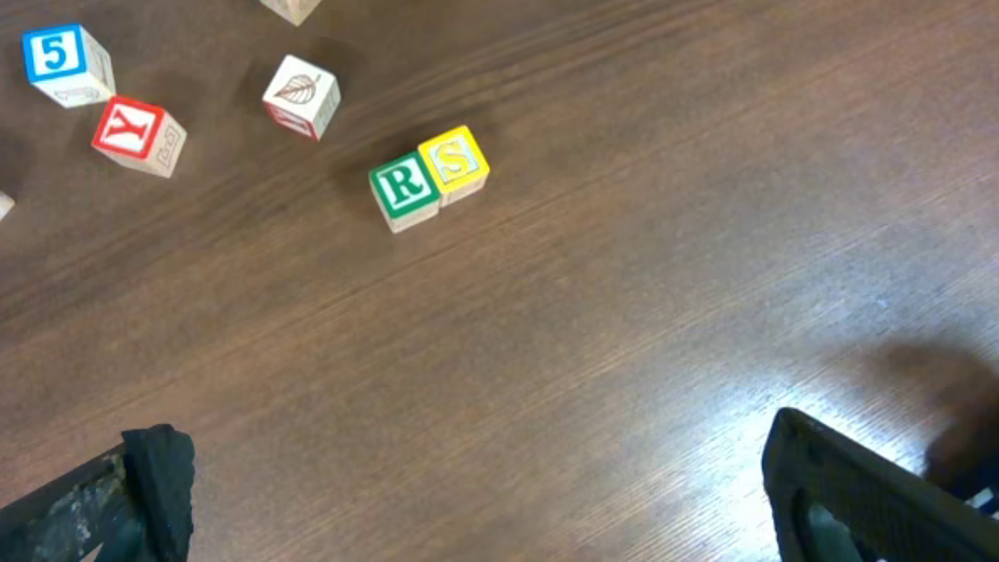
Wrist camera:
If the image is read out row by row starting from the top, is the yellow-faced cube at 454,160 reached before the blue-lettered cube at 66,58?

no

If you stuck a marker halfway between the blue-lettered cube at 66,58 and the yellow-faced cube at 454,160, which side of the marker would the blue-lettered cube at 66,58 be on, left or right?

left

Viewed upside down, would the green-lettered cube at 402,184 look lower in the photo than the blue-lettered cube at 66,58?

no

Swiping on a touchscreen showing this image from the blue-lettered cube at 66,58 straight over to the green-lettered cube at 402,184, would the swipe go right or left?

right

